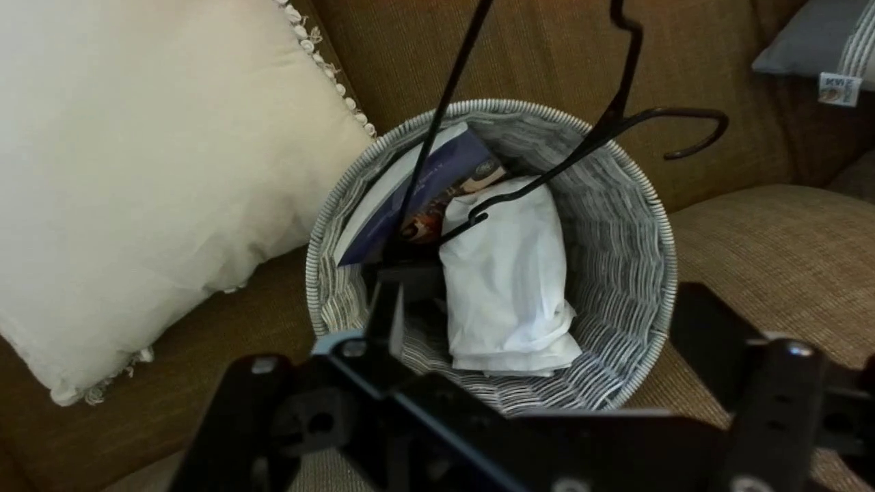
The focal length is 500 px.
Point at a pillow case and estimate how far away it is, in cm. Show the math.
Location: (508, 287)
Edges: (446, 296), (566, 278)
Size in pixels = sqrt((566 - 446)^2 + (296 - 278)^2) = 121 px
Physical size ≈ 12.1 cm
Distance from the camera = focal length * physical size / size in pixels = 500 * 12.1 / 121 = 50.0 cm
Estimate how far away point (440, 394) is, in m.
0.092
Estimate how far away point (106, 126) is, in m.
0.431
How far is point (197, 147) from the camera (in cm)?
45.2
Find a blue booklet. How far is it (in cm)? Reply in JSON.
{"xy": [444, 171], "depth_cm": 41.2}
